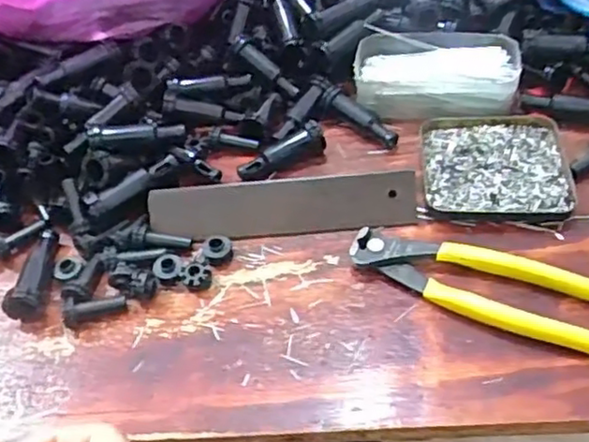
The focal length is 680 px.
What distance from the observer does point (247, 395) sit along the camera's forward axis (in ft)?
1.23

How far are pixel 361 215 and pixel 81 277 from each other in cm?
18.4

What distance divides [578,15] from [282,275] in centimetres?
29.7

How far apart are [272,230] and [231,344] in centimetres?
9.0

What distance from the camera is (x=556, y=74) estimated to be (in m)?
0.50

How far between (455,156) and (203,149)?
7.21 inches

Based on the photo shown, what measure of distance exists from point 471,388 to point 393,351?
0.152ft

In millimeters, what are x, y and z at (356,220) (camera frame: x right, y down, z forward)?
(41, 0, 451)

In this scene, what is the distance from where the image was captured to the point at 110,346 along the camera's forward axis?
1.333 ft

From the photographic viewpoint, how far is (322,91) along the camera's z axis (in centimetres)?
52.0

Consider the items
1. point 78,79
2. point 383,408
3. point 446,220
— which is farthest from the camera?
point 78,79

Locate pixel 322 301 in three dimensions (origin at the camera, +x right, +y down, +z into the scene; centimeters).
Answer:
(1.7, 4.8, 41.1)

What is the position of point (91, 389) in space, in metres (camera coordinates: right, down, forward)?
(-0.116, 0.096, 0.390)

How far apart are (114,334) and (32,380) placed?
0.172 ft

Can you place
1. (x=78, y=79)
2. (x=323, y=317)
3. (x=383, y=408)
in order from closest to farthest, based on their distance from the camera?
(x=383, y=408) → (x=323, y=317) → (x=78, y=79)

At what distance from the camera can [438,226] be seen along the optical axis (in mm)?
443

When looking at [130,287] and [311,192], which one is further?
[311,192]

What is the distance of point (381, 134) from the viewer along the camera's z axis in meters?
0.49

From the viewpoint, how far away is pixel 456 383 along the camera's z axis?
37.0 cm

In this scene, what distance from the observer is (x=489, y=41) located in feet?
1.70

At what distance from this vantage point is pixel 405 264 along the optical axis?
16.25 inches

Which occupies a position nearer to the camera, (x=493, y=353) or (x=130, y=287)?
(x=493, y=353)

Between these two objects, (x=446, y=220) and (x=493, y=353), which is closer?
(x=493, y=353)
